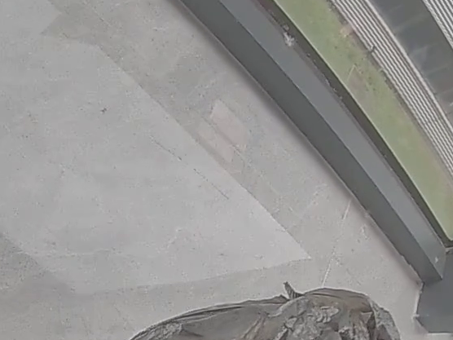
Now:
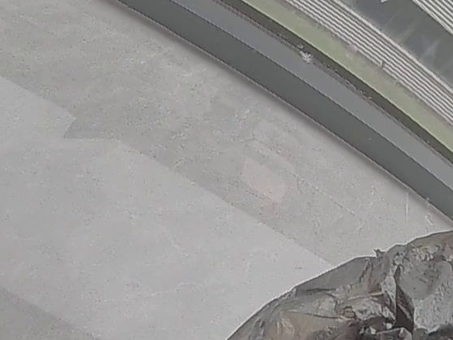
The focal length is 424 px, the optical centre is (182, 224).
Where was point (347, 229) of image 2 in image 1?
[279, 224]
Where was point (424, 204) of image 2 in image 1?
[364, 214]
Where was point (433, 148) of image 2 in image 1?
[388, 163]
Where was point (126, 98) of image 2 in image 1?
[90, 41]
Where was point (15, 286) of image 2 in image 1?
out of view
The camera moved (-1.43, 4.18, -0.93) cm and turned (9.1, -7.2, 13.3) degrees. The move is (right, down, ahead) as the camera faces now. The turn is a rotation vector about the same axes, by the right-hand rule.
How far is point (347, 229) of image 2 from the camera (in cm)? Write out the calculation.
In image 1: (279, 224)
Lens distortion: too large to triangulate
Depth by eye ~ 53.9 cm
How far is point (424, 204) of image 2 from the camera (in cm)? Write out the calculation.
In image 1: (364, 214)
Lens distortion: too large to triangulate
Depth by eye ~ 64.3 cm
